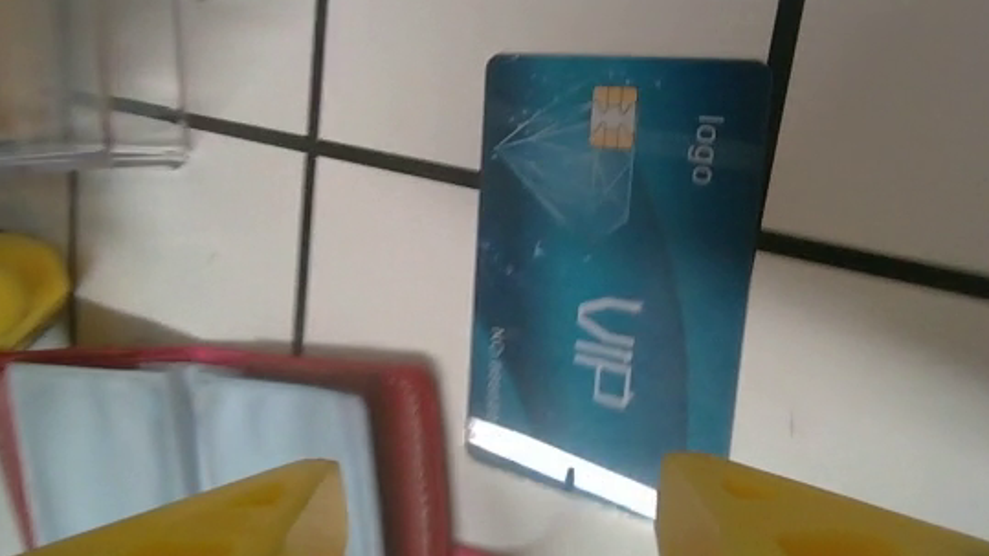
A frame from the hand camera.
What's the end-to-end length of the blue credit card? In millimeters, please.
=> I'd say 83 mm.
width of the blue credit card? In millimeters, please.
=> Around 53 mm, I'd say.
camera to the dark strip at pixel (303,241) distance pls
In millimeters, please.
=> I'd say 175 mm.
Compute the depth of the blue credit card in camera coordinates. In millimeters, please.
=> About 131 mm.
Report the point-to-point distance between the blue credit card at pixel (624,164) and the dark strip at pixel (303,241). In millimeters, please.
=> My estimate is 83 mm.
